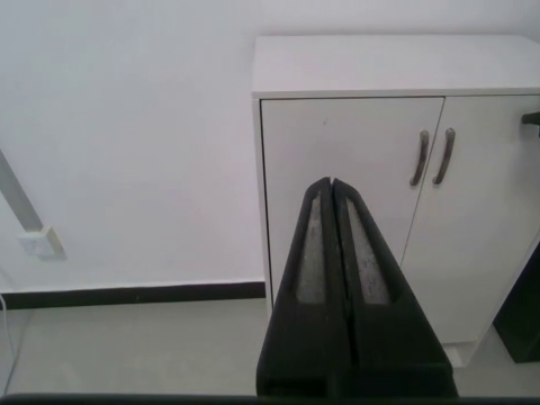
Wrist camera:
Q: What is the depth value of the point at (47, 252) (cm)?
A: 86.6 cm
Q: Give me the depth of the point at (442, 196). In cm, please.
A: 50.6 cm
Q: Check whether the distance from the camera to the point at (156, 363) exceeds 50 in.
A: no
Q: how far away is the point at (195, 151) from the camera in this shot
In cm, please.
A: 73.3 cm
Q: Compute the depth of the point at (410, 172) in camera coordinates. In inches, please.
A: 18.9 in
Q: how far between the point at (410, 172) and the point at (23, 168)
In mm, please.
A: 714 mm
